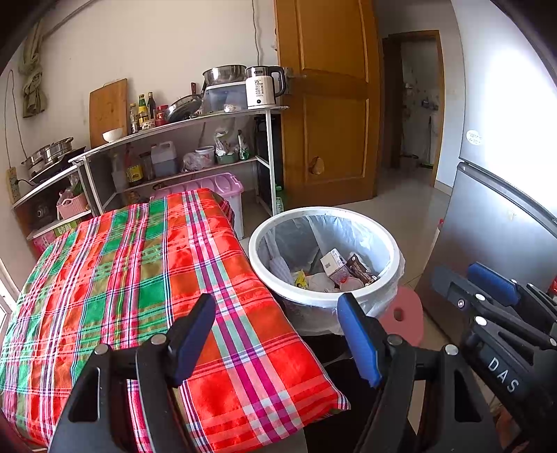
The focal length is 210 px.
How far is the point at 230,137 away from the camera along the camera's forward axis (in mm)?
1206

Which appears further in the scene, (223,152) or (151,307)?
(223,152)

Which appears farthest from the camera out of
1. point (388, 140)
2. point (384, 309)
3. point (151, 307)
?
point (388, 140)

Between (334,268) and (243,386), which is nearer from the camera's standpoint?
(243,386)

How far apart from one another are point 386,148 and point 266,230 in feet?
8.957

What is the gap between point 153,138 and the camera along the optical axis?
110.4 cm

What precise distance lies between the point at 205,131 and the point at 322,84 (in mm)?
826

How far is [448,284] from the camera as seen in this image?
0.338 ft

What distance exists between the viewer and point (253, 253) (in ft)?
1.042

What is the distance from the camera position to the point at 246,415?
0.137m

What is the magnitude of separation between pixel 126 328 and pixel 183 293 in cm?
9.5

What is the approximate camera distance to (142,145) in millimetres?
1076

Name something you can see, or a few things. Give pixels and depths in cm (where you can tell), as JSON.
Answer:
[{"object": "table", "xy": [139, 261], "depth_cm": 31.6}, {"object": "grey fridge", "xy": [494, 223]}, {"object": "wooden door", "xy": [331, 122], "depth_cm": 119.9}, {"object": "metal shelf rack", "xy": [208, 118], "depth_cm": 90.7}, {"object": "brown wrapper", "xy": [360, 270], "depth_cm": 34.3}, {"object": "yellow scrap", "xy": [299, 278], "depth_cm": 30.9}]

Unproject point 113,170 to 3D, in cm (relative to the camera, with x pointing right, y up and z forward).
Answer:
(-100.3, 42.7, 100.1)

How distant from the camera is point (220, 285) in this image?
272 mm

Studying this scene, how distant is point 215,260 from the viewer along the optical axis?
12.46 inches

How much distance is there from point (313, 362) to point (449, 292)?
0.464ft

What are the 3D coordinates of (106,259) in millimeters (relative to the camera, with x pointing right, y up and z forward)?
(-333, -38, 326)
